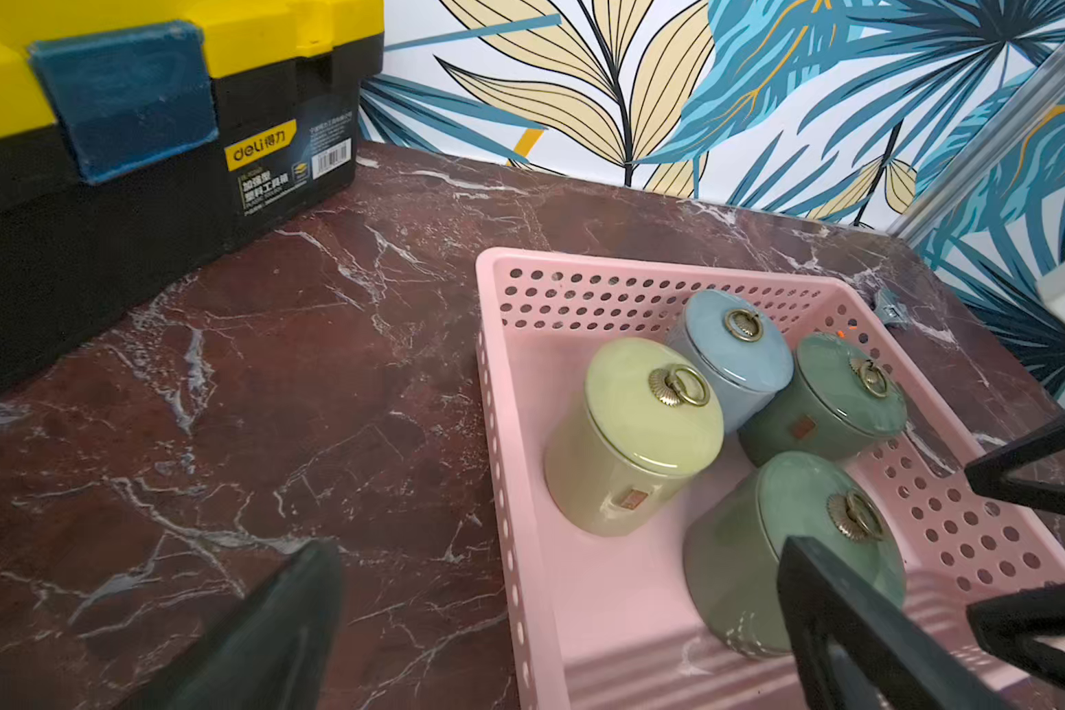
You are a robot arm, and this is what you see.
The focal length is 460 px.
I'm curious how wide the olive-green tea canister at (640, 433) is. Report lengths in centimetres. about 7 centimetres
